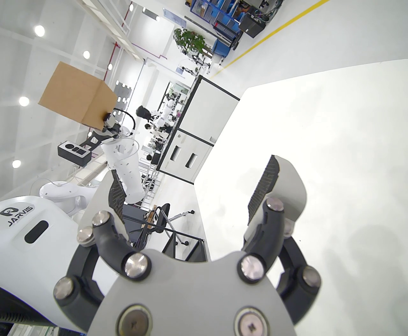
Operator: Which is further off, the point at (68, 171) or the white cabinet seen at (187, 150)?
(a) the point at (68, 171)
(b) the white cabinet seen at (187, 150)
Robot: a
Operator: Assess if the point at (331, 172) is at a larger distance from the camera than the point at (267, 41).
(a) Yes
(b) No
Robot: b
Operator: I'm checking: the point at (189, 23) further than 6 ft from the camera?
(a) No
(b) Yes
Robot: b
